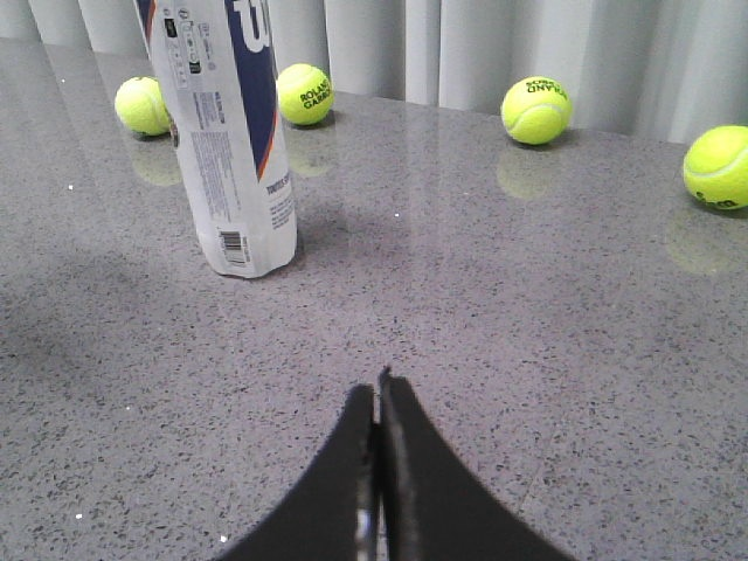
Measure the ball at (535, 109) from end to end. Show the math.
Physical span ≈ 6.6 cm
Edges: (518, 81), (552, 138)
Span in the image = √((552 - 518)² + (138 - 81)²) = 66 px
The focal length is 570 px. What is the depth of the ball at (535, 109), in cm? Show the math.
Distance = focal length × physical span / span in the image = 570 × 6.6 / 66 = 57.0 cm
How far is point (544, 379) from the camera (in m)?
0.334
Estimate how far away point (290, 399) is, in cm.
32.9
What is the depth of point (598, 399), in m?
0.320
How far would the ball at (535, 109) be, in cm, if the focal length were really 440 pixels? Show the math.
Distance = focal length × physical span / span in the image = 440 × 6.6 / 66 = 44.0 cm
